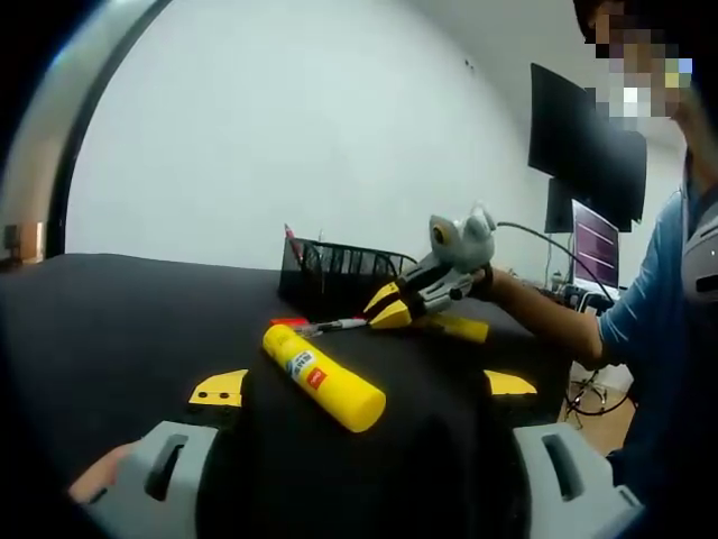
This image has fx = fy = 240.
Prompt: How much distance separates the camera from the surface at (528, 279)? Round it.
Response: Approx. 186 centimeters.

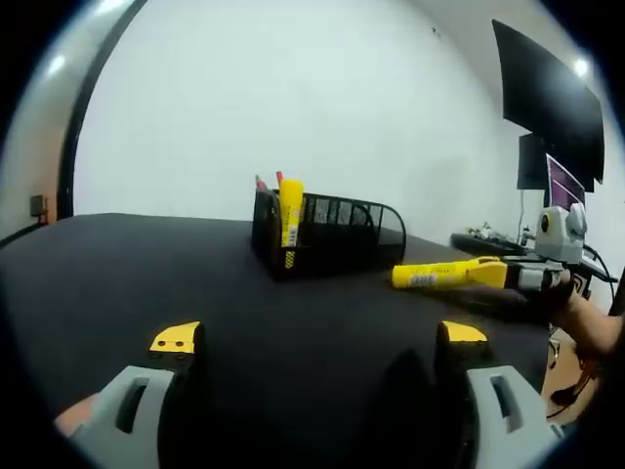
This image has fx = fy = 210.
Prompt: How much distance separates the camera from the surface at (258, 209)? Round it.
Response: Approx. 31 centimeters.

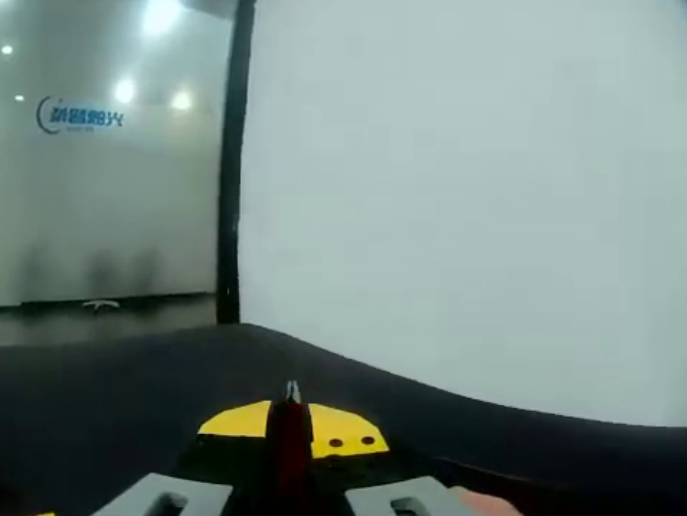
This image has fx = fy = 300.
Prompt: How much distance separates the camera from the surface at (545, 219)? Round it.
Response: Approx. 33 centimeters.

